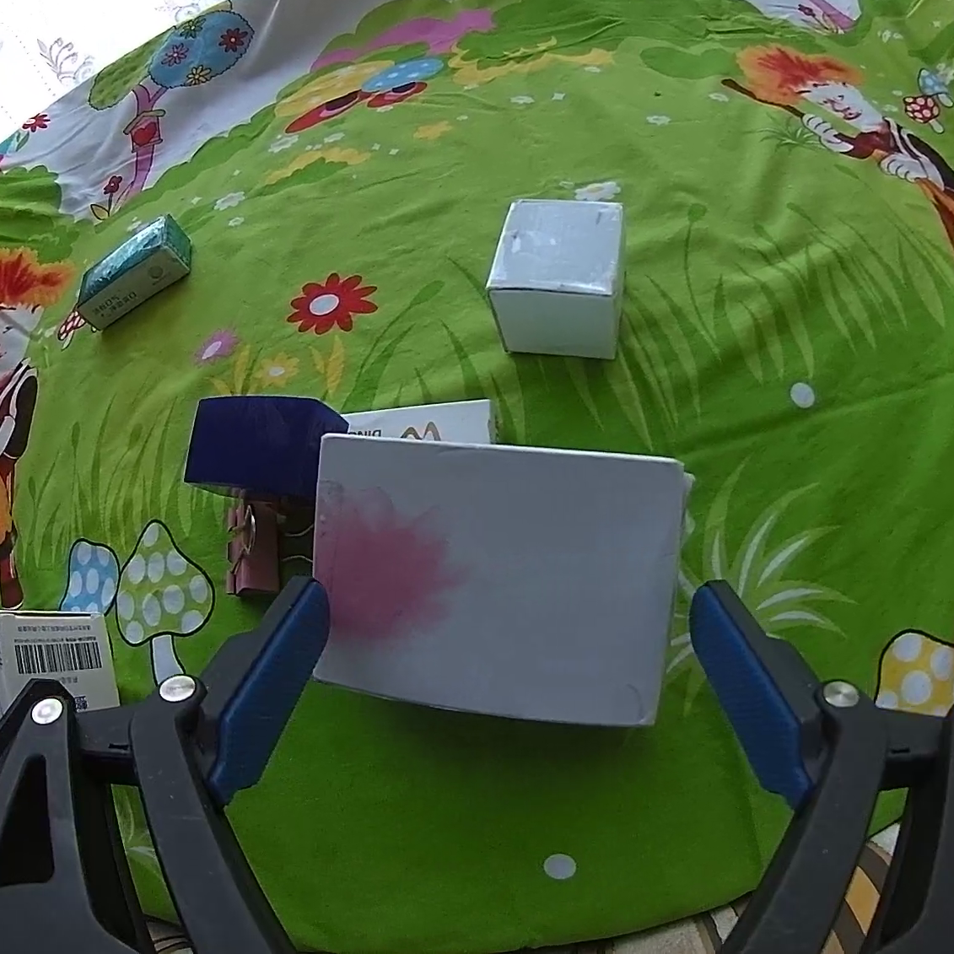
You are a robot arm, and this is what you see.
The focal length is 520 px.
So how far away from us is the tall white box near 490,579 in this picture? Tell me briefly.
Close to 11.5cm.
How much jaw opening does the white cube-shaped box near 556,282 require? Tell me briefly.
It measures about 4.1cm.
From where the camera stands, is the teal box near 153,259 or the white cube-shaped box near 556,282 closer? Tell me briefly.
The white cube-shaped box is closer.
